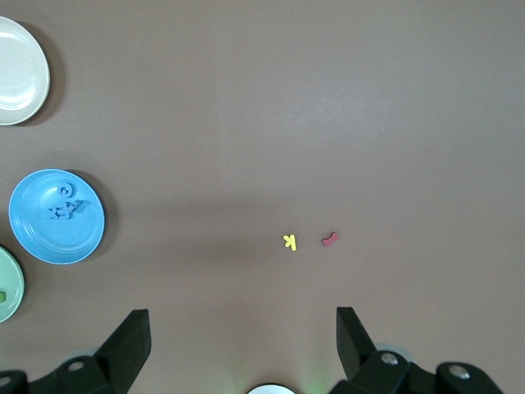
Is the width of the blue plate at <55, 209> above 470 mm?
nope
